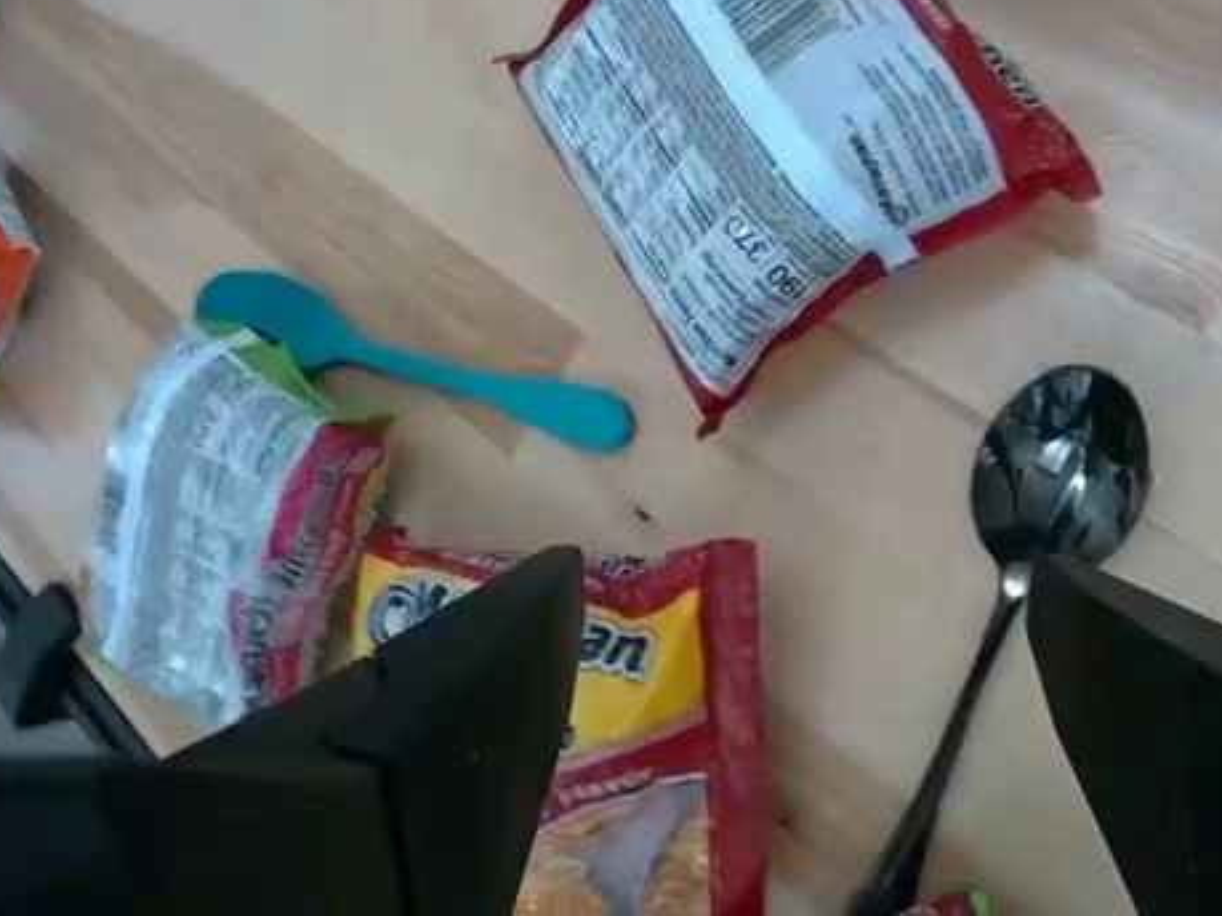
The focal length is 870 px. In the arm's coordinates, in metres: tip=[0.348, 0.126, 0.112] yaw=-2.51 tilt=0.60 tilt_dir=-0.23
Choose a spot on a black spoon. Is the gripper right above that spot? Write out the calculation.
Black spoon: at (1063, 477)
Spot straight below the gripper: (970, 552)
Error right in the picture ≈ 0.024 m
Error up in the picture ≈ 0.017 m
Picture right, in the arm's axes = (cos(yaw), sin(yaw)) = (cos(-2.51), sin(-2.51)) = (-0.807, -0.590)
Picture up, in the arm's axes = (-sin(yaw), cos(yaw)) = (0.590, -0.807)
Move = error right × picture right + error up × picture up = 0.024 × (-0.807, -0.590) + 0.017 × (0.590, -0.807) = (-0.009, -0.028) m
Target = tip + move = (0.348, 0.126) + (-0.009, -0.028) = (0.339, 0.098) m
Length of the move = √((-0.009)² + (-0.028)²) = 0.029 m
Lined up (within 0.02 m)? 0.029 ≥ 0.02, so no
